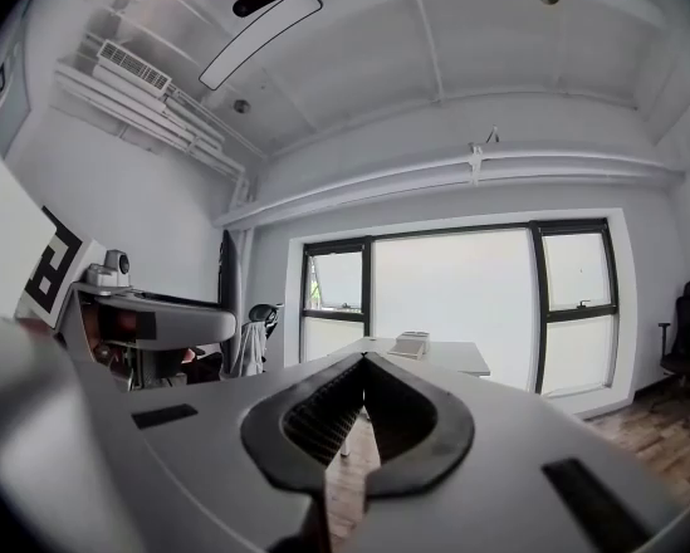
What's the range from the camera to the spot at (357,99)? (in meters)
1.608 m or so.
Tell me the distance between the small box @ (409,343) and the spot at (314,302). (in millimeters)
~1570 mm
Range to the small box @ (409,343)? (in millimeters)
About 1135 mm from the camera.
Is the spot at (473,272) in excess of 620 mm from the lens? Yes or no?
yes
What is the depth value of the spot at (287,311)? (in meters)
2.171 m.
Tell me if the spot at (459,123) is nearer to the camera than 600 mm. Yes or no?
no
